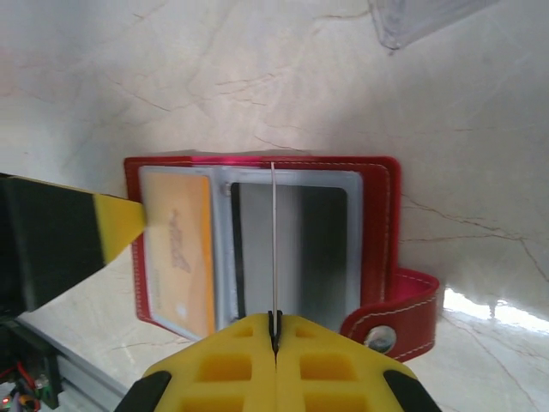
### Would cropping away the right half of the photo leave the gold card near [176, 199] in it?
Yes

### Would the centre of the photo get closer to the red cover near [393, 309] if the red cover near [393, 309] were nudged slightly leftward?
Yes

